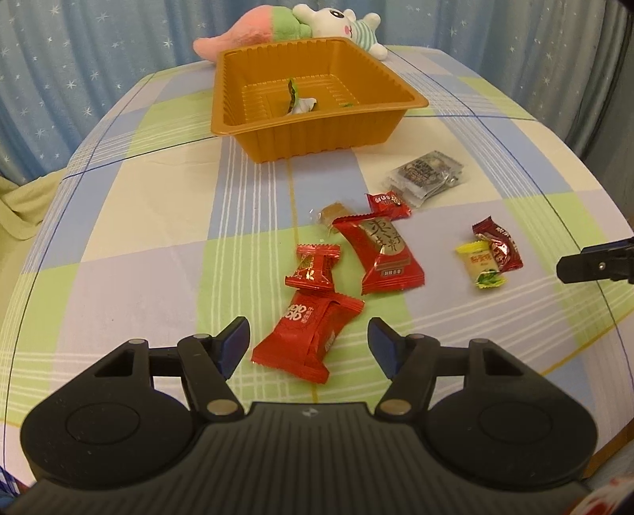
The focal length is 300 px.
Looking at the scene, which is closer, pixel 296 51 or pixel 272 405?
pixel 272 405

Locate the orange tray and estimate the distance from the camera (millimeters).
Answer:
[317, 131], 277 millimeters

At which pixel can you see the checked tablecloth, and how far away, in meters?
(150, 221), 0.263 meters

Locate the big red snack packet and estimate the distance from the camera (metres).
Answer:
(307,337), 0.164 metres

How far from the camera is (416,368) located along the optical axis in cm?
7.6

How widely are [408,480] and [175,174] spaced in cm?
34.1

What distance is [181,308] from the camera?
0.676ft

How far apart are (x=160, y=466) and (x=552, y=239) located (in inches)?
13.19

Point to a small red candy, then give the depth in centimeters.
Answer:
(314, 267), 20.3 centimeters

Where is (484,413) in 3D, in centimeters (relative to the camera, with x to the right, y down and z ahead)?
(4.0, 3.7, 5.1)

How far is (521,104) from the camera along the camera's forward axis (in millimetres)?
869

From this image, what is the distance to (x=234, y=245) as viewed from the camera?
240mm

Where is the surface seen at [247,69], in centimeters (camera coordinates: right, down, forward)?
(-9.9, -29.0, 40.3)

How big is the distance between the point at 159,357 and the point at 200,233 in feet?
0.591

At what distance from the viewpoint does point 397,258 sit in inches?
7.63

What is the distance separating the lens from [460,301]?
0.198 m

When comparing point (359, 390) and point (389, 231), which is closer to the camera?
point (359, 390)

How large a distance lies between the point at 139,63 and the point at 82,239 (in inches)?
25.80

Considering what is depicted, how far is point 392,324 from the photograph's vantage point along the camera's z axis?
0.631ft

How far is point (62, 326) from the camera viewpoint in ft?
0.635
